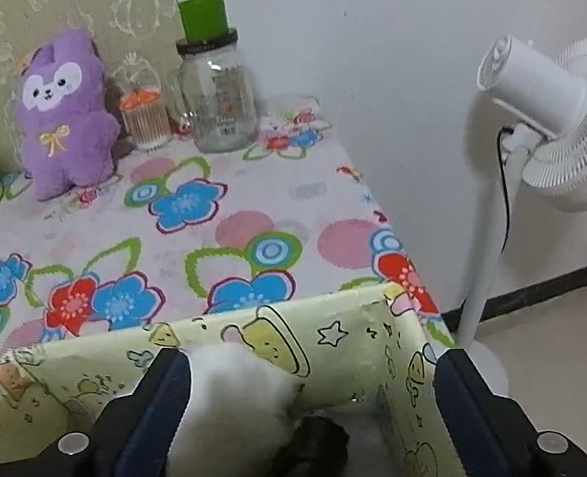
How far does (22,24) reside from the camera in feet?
1.567

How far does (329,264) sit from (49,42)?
0.511 m

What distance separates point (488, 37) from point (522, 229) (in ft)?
1.676

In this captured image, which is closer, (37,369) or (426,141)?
(37,369)

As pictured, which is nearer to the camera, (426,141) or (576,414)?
(426,141)

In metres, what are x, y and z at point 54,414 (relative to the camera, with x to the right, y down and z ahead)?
(-0.125, 0.090, 0.187)

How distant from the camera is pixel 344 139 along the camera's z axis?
69.5 centimetres

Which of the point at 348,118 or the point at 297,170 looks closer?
the point at 297,170

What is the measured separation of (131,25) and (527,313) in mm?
1218

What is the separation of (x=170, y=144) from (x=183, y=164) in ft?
0.236

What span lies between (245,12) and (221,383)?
531 millimetres

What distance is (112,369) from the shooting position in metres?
0.181

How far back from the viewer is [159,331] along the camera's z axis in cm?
17.6

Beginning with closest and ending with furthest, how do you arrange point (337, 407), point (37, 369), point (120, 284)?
1. point (37, 369)
2. point (337, 407)
3. point (120, 284)

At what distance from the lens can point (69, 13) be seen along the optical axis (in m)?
0.490

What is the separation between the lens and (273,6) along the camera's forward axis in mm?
547

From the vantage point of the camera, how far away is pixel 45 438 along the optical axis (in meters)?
0.174

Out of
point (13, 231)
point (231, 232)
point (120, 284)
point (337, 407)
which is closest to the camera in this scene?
point (337, 407)

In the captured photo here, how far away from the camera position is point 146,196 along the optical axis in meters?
0.464

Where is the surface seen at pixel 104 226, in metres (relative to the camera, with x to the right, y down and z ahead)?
(-0.200, -0.013, 0.427)

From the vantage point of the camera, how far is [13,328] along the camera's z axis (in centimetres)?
32.7

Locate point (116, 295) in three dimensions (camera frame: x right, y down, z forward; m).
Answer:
(-0.151, 0.048, 0.344)

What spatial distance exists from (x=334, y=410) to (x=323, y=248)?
0.519ft
